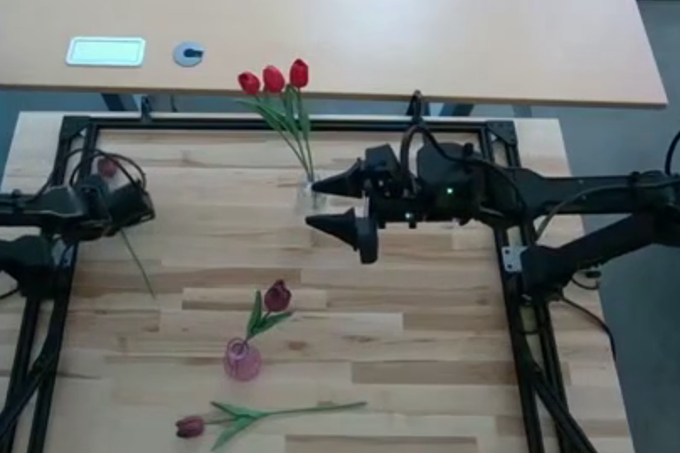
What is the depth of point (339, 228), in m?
0.714
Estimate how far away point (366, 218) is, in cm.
66.9
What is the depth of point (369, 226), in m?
0.658
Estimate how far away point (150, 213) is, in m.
1.023
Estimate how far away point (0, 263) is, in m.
0.863
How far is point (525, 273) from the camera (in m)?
0.919
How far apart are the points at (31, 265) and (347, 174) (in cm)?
54.8
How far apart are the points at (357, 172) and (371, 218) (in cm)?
10.4
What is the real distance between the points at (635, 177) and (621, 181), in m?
0.017
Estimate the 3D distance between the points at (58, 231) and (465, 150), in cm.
61.4
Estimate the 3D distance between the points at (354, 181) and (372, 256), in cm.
13.6
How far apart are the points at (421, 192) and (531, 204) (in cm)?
13.1
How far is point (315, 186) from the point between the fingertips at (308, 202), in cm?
3.3
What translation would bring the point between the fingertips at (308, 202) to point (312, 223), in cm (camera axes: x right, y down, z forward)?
0.3, 2.8, -2.8
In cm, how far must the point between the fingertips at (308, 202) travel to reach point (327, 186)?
4.1
